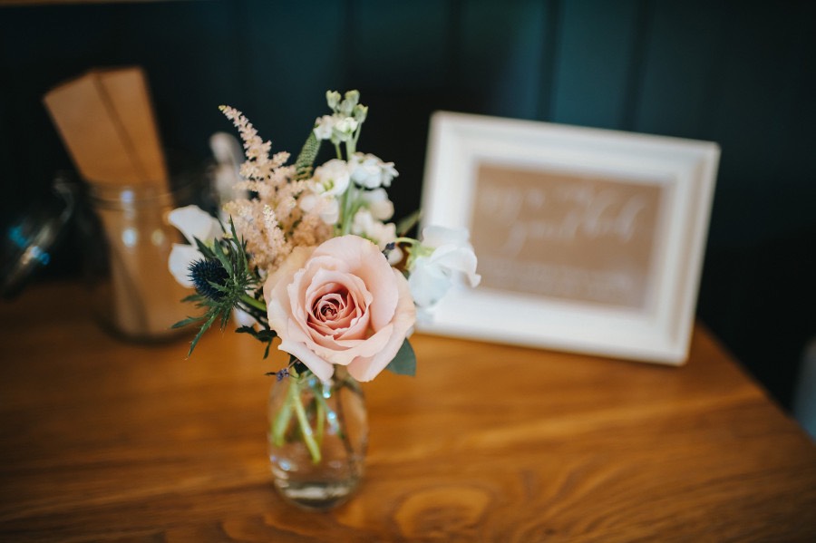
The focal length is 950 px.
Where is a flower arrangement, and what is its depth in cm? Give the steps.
Location: (318, 265)
Edge pixels: (239, 112), (348, 447)
Span in the image = √((348 − 239)² + (447 − 112)²) = 352 px
Real span ≈ 17.1 cm
Distance = focal length × real span / span in the image = 950 × 17.1 / 352 = 46.2 cm
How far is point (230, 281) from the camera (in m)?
0.447
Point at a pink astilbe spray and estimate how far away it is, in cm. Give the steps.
Location: (270, 202)
Edge pixels: (239, 111), (286, 256)
Span in the image = √((286 − 239)² + (256 − 111)²) = 152 px
Real span ≈ 7.5 cm
Distance = focal length × real span / span in the image = 950 × 7.5 / 152 = 46.9 cm
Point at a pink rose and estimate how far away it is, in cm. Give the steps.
Location: (340, 306)
Edge pixels: (271, 276), (405, 335)
Span in the image = √((405 − 271)² + (335 − 276)²) = 146 px
Real span ≈ 6.7 cm
Distance = focal length × real span / span in the image = 950 × 6.7 / 146 = 43.6 cm
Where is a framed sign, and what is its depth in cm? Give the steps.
Location: (571, 235)
Edge pixels: (424, 180), (699, 278)
Span in the image = √((699 − 424)² + (278 − 180)²) = 292 px
Real span ≈ 20.8 cm
Distance = focal length × real span / span in the image = 950 × 20.8 / 292 = 67.7 cm
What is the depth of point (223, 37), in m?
0.689
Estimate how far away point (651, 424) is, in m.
0.612
